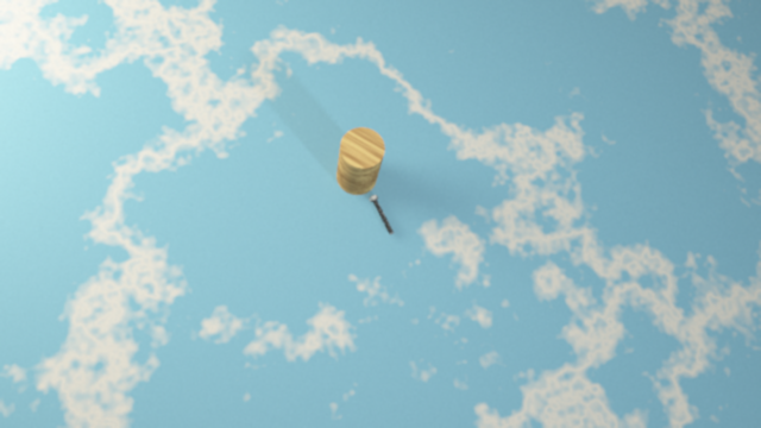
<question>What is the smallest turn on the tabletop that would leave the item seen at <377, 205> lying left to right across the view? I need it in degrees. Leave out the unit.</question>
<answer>63</answer>
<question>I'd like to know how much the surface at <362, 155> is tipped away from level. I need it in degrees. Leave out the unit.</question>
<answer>0</answer>
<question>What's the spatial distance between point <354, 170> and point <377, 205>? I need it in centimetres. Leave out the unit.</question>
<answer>5</answer>
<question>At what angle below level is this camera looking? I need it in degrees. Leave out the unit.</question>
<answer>69</answer>
